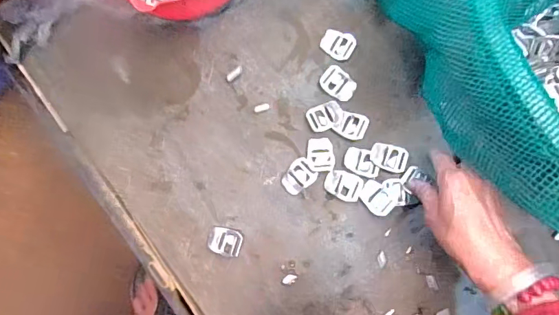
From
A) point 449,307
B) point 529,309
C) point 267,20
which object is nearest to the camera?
point 529,309

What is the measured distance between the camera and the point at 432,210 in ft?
1.296

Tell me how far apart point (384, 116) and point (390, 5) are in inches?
4.69

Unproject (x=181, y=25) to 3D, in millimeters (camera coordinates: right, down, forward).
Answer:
(-116, -157, 512)

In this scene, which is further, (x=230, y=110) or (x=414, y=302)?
(x=230, y=110)

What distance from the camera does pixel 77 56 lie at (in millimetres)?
530

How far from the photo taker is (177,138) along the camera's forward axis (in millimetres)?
500

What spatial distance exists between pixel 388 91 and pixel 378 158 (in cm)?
8.0

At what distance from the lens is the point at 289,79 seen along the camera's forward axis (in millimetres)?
495

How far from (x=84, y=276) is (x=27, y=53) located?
0.340 meters

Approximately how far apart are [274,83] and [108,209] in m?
0.245

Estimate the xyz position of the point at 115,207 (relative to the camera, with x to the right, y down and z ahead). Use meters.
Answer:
(-0.192, 0.058, 0.505)

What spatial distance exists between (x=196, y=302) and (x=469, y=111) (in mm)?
356

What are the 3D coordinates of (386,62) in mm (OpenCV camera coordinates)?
(121, -107, 486)

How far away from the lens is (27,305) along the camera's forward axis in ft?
2.173

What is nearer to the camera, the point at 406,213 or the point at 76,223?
the point at 406,213

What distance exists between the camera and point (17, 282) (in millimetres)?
670

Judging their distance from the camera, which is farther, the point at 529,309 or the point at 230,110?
the point at 230,110

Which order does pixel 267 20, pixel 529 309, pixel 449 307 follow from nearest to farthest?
1. pixel 529 309
2. pixel 449 307
3. pixel 267 20

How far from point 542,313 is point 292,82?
12.70 inches

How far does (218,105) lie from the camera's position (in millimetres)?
500

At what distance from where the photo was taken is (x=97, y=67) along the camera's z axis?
527 mm

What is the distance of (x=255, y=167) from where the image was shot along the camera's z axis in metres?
0.483
